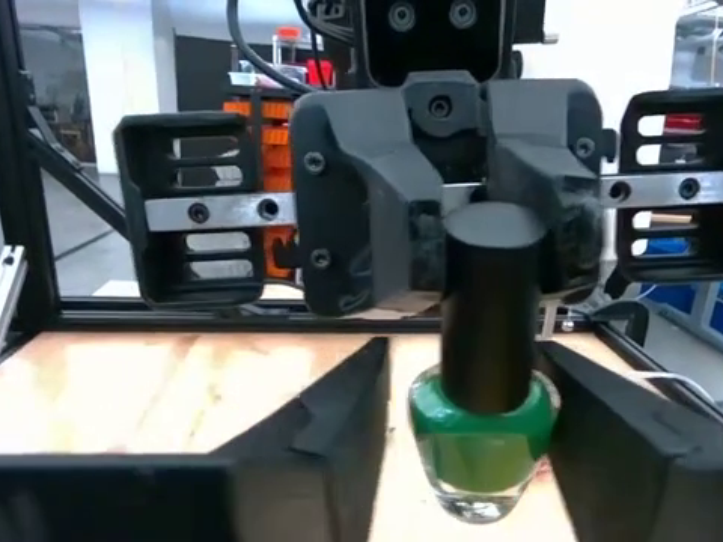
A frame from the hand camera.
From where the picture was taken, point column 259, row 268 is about 0.158m away.
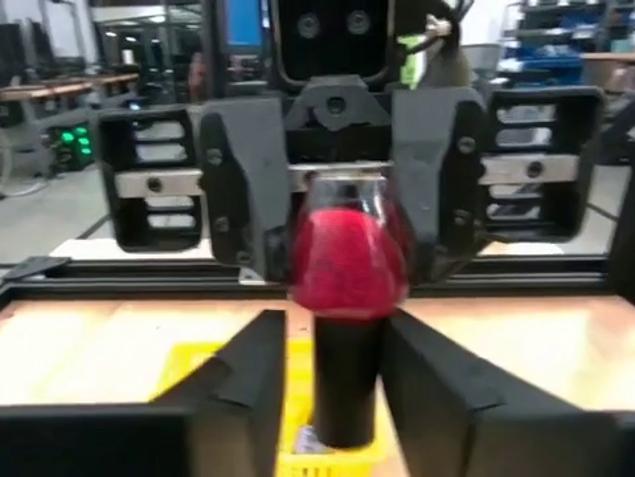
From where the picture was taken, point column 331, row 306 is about 0.090m away.
